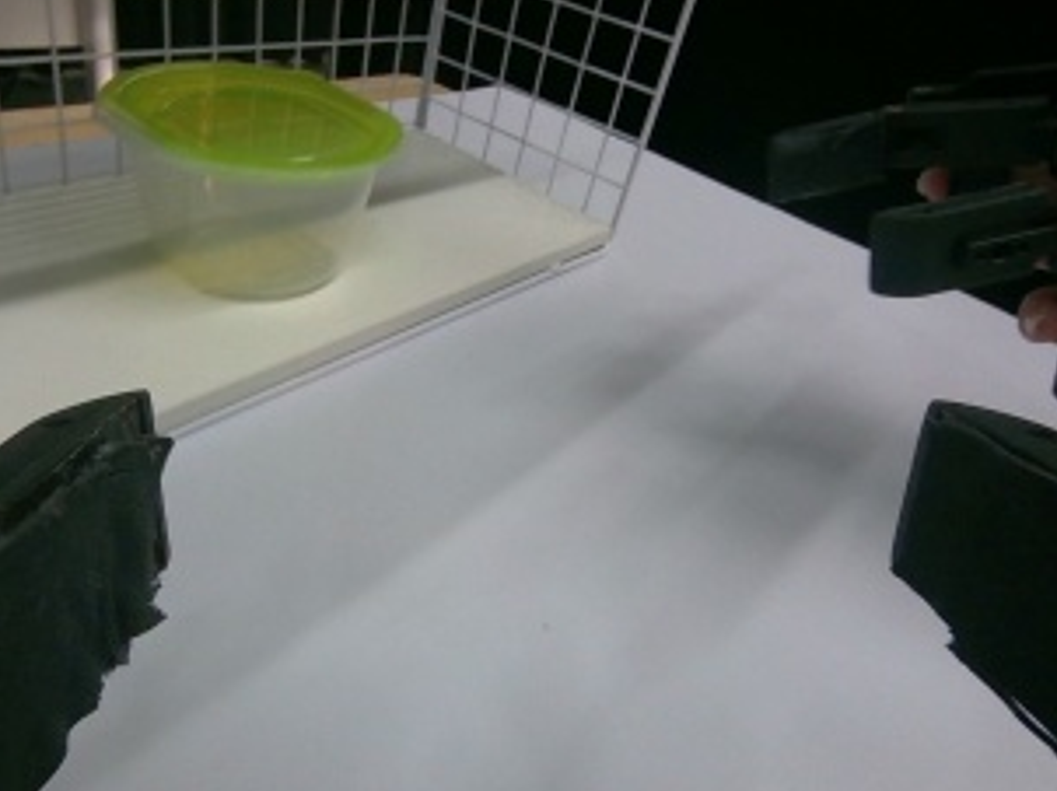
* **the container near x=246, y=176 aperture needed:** 95 mm
